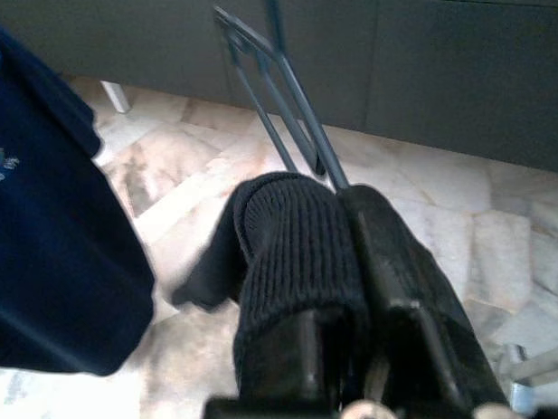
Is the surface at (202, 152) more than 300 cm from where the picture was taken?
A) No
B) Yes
A) No

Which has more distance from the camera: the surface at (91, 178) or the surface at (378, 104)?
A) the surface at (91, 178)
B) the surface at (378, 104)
B) the surface at (378, 104)

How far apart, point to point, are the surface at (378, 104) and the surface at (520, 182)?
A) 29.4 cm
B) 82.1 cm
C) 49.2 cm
C) 49.2 cm

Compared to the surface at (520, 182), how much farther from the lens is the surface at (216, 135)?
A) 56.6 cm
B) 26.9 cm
B) 26.9 cm

